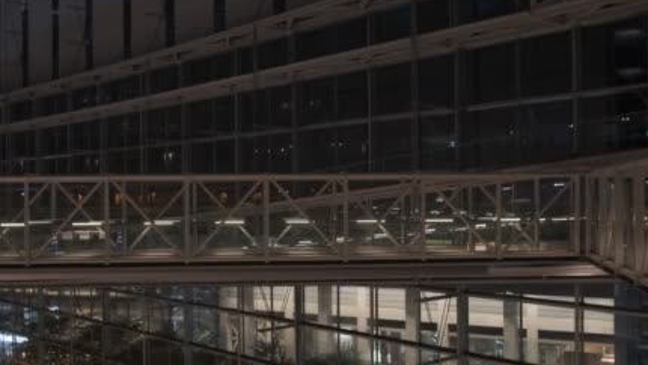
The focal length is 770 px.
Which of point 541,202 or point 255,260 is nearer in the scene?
point 255,260

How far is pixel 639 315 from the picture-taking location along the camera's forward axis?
13650mm

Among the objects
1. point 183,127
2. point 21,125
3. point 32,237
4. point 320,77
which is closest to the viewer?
point 32,237

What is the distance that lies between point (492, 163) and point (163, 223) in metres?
8.16

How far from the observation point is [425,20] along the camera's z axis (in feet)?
61.0

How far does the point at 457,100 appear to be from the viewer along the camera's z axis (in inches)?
709

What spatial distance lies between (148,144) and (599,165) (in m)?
16.0

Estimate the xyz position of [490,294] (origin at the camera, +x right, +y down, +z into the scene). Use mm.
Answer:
(3405, 2299, 15879)

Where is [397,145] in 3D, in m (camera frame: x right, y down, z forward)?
(1.80, -0.91, 19.07)

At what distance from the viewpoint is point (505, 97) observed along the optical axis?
1742 cm

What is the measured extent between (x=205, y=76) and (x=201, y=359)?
878 cm

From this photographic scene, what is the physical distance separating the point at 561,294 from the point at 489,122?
4464 mm

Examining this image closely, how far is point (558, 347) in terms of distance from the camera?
14832 mm

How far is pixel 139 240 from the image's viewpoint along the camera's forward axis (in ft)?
41.1

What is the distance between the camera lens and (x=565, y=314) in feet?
48.6

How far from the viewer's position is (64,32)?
98.1ft

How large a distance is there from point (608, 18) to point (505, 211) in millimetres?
4707

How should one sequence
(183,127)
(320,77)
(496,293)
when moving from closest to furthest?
1. (496,293)
2. (320,77)
3. (183,127)

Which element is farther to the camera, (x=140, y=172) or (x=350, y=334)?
(x=140, y=172)

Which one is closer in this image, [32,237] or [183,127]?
[32,237]

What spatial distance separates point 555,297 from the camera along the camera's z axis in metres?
15.1

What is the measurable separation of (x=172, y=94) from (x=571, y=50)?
12442 millimetres

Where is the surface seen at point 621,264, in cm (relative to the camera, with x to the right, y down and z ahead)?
(408, 113, 1069)
